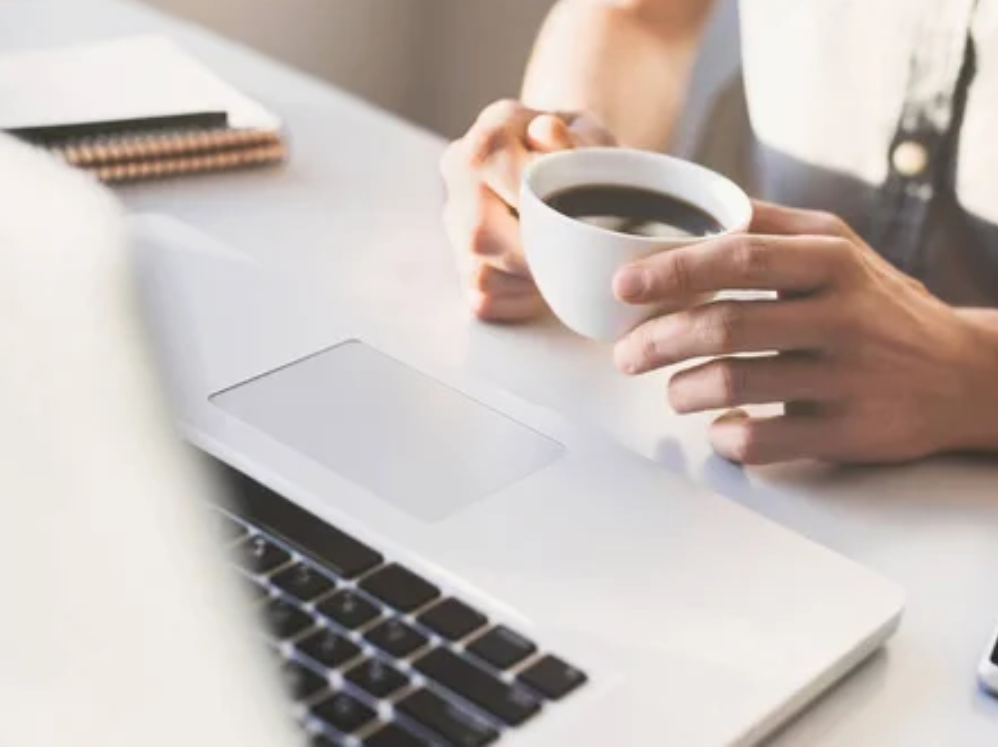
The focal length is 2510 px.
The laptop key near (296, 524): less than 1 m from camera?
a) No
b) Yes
b
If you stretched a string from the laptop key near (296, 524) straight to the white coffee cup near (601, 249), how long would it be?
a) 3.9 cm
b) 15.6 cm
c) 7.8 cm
b
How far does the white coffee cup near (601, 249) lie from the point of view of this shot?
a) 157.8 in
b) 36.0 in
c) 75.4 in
b
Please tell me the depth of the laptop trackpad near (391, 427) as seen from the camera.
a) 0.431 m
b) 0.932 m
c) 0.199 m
b
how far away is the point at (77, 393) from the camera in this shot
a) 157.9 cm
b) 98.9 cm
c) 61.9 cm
c
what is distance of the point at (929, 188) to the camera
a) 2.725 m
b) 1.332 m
b
